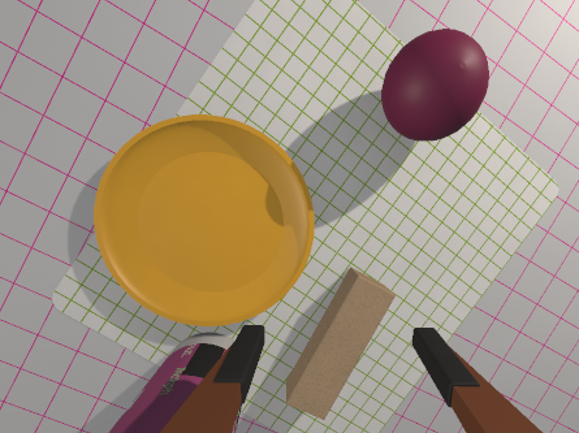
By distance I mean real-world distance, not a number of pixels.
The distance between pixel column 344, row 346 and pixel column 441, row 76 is 6.4 inches.
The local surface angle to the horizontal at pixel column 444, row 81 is 22 degrees.
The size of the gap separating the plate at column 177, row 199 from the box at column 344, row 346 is 1.2 inches.
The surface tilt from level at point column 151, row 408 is 90 degrees.
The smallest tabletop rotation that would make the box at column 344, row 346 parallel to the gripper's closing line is 62 degrees.
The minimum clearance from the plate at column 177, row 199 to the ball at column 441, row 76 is 2.4 inches.
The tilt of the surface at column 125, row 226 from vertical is 68 degrees.
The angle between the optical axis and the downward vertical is 3 degrees.
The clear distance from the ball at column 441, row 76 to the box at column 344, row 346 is 3.5 inches.
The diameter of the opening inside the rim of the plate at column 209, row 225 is 5.0 inches.
